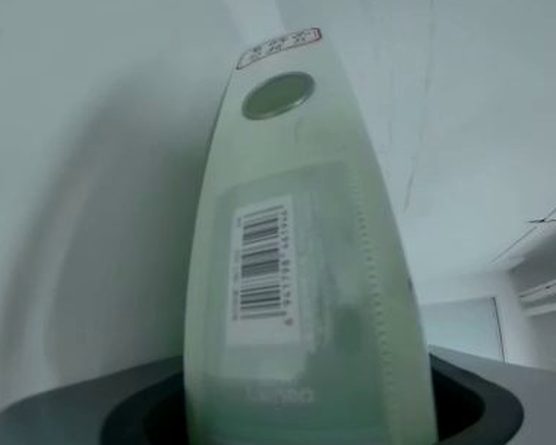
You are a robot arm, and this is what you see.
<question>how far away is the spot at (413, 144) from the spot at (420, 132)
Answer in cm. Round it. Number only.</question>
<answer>5</answer>
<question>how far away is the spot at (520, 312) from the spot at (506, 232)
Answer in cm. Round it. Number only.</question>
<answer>129</answer>
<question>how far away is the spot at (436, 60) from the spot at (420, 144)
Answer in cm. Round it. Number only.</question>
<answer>29</answer>
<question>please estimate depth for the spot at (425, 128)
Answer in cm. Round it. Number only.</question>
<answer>57</answer>
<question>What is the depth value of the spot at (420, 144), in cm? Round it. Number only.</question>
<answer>63</answer>
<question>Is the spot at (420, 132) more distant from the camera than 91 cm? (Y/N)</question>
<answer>N.</answer>
